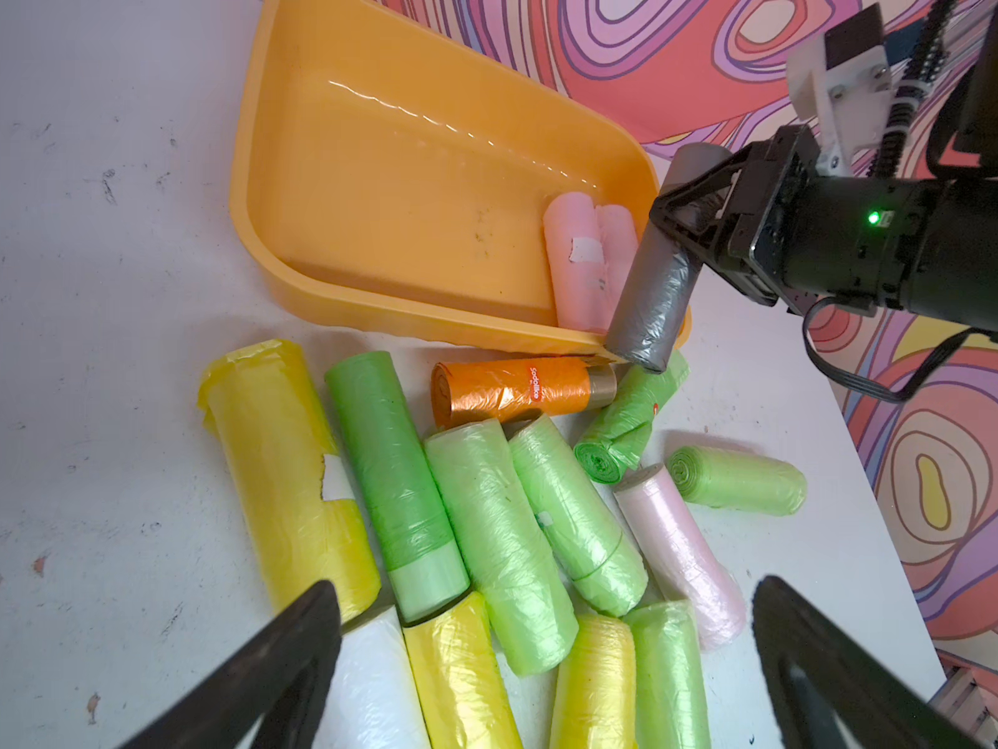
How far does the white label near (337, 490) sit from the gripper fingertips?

17 centimeters

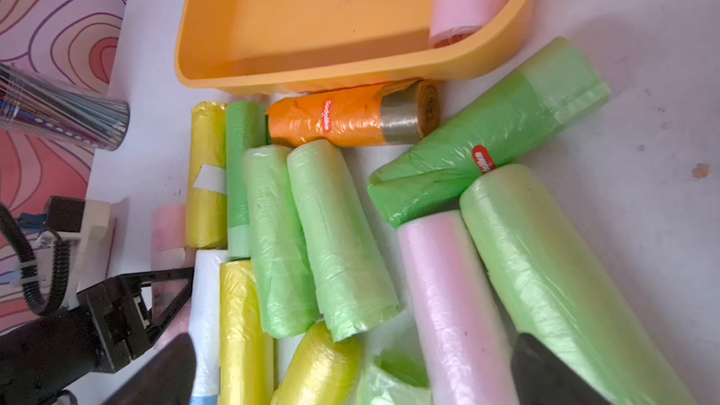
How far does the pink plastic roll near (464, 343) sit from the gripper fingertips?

12 centimeters

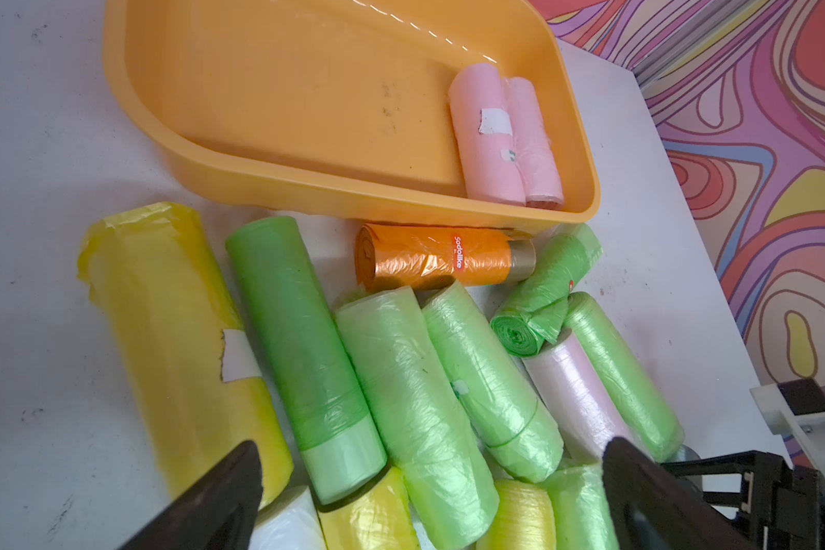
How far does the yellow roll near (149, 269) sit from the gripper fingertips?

15 centimeters

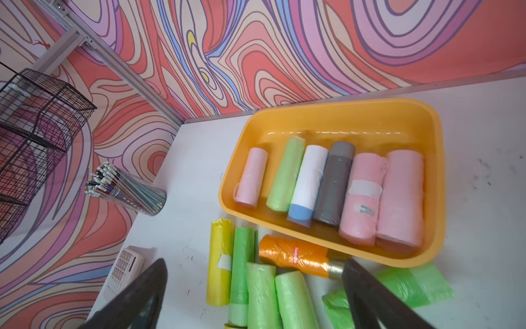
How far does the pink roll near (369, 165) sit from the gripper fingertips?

29 centimeters

